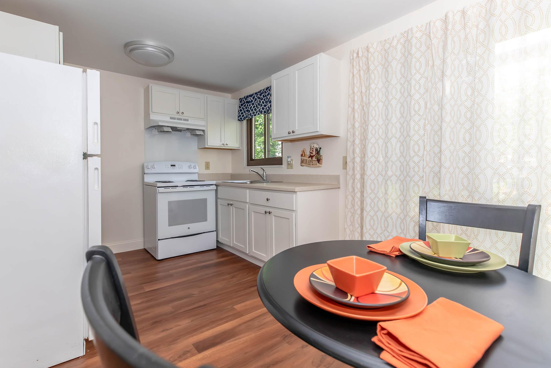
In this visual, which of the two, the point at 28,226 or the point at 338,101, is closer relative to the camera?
the point at 28,226

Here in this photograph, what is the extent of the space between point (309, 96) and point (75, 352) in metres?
2.59

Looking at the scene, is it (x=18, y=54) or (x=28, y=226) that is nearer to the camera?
(x=28, y=226)

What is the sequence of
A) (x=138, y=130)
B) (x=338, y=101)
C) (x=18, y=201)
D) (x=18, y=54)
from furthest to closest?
(x=138, y=130)
(x=338, y=101)
(x=18, y=54)
(x=18, y=201)

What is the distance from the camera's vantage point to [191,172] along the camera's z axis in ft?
13.3

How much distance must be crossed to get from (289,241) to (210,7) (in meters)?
2.06

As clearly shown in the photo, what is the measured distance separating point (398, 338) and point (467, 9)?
7.50ft

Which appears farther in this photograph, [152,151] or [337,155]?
[152,151]

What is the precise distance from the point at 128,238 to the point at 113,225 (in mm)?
257

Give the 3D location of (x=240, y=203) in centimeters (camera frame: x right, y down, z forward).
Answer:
(-42, 22, 323)

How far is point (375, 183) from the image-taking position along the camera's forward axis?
95.7 inches

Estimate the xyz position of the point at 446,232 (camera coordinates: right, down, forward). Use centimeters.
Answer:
(125, 36, 205)

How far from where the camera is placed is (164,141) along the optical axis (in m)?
3.87

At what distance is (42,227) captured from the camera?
1450 millimetres

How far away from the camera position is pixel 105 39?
255 centimetres

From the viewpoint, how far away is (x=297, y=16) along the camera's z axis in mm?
2262

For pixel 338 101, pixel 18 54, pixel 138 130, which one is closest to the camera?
pixel 18 54

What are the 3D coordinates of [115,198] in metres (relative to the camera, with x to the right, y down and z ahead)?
(-2.05, 0.18, 3.47)

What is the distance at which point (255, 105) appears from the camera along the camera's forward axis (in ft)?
12.7

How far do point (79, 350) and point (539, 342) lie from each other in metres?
2.02

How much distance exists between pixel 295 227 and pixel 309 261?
1616 millimetres

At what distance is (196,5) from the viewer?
2.08 m

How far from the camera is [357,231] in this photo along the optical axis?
2.61 metres
